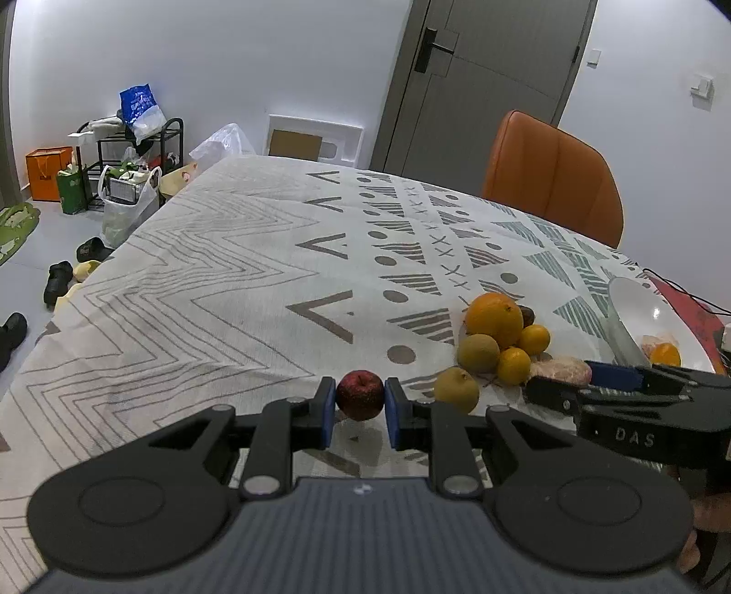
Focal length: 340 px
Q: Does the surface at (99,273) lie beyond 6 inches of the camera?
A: Yep
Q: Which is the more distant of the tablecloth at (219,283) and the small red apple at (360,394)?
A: tablecloth
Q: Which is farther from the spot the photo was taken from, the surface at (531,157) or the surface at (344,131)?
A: surface at (344,131)
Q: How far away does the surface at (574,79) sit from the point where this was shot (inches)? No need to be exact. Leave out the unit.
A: 47
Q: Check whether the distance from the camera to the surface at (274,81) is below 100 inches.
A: Yep
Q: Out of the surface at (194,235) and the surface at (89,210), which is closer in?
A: surface at (194,235)
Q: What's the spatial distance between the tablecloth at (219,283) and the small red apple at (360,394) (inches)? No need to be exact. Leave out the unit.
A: 5
